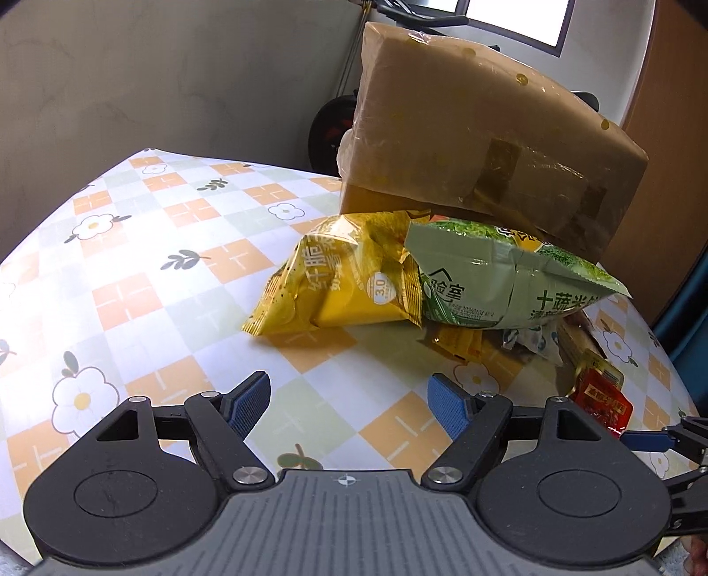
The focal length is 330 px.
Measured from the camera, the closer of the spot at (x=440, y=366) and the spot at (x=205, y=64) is the spot at (x=440, y=366).
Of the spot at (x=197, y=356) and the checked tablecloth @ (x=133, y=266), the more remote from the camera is the checked tablecloth @ (x=133, y=266).
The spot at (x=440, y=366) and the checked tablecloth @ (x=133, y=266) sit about 29.6 centimetres from each other.
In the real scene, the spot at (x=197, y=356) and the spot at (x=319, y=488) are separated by 19.9 centimetres, point to point.
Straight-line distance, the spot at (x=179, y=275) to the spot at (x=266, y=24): 115.5 centimetres.
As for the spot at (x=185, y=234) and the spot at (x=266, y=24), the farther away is the spot at (x=266, y=24).
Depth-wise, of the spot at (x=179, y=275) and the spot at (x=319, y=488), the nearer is the spot at (x=319, y=488).
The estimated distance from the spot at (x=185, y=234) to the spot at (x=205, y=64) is 92.5 centimetres.
